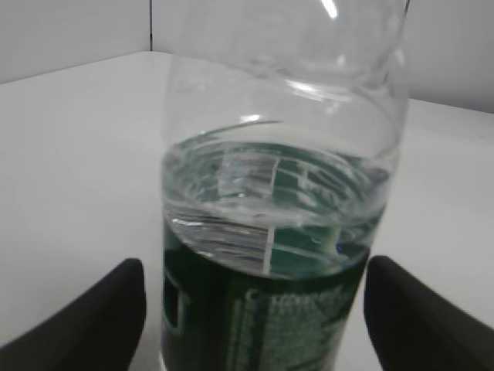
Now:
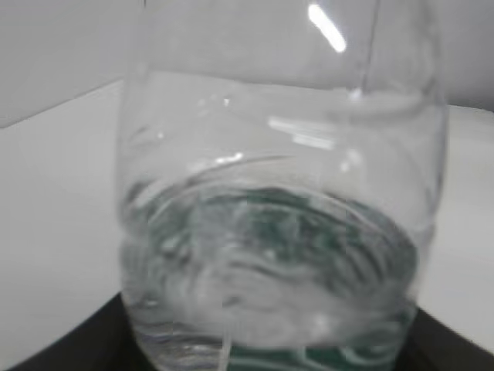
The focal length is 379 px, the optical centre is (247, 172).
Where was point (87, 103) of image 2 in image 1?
[78, 73]
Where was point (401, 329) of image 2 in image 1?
on the gripper
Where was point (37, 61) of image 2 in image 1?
[22, 16]
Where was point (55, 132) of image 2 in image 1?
[31, 96]
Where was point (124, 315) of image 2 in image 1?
on the gripper
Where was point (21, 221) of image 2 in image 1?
out of view
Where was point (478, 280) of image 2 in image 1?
out of view
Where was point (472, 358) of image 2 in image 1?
on the gripper
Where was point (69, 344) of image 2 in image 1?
on the gripper
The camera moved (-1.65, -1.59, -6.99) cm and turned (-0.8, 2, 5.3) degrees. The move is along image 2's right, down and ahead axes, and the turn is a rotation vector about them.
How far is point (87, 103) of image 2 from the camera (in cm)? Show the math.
Match in image 1: (78, 73)
Lens distortion: small
With the camera's turn undone = (78, 73) rotated by (0.8, -2, -5.3) degrees = (52, 83)
Disparity in x = 52 - 87 = -35 px
Pixels from centre = 52 - 247 = -195 px
Depth = (focal length * move right - pixels from centre * move ahead) / disparity = (379 * (-1.65) - (-195) * (-6.99)) / (-35) = (-625.35 - 1363.05) / (-35) = -1988.4 / (-35) = 56.8 cm
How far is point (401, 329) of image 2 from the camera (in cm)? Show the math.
Match in image 1: it moves with the camera, so can't triangulate
Depth ≈ 8.0 cm
